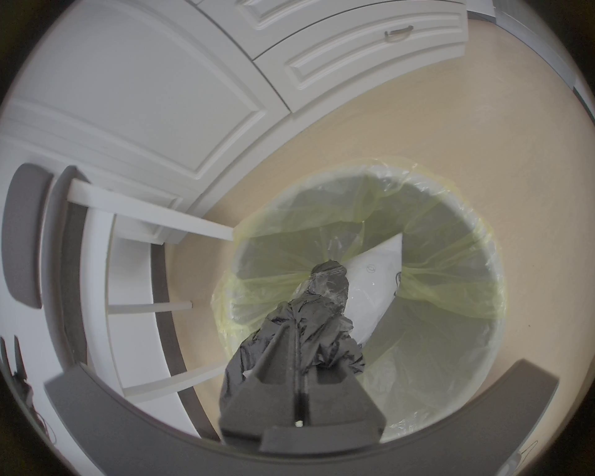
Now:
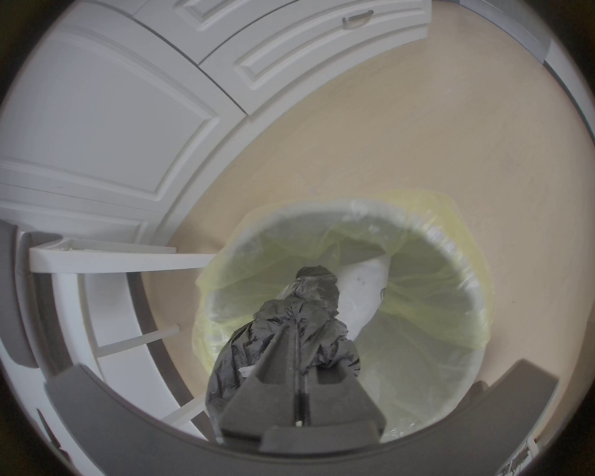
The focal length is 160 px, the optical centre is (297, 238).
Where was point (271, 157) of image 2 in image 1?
[308, 154]
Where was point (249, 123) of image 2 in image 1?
[292, 120]
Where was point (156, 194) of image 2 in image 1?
[197, 173]
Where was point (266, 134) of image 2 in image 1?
[306, 133]
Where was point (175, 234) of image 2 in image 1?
[208, 214]
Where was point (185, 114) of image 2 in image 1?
[235, 103]
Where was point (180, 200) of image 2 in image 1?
[217, 184]
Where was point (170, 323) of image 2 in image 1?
[184, 299]
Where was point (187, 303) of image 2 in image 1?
[205, 281]
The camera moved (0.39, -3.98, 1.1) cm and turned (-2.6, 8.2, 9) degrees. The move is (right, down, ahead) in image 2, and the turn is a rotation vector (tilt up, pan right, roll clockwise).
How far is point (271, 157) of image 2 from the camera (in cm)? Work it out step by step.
Match in image 1: (308, 154)
Lens distortion: too large to triangulate
Estimated depth ≈ 40.8 cm
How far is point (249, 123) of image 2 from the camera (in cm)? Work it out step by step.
Match in image 1: (292, 120)
Lens distortion: too large to triangulate
Estimated depth ≈ 37.3 cm
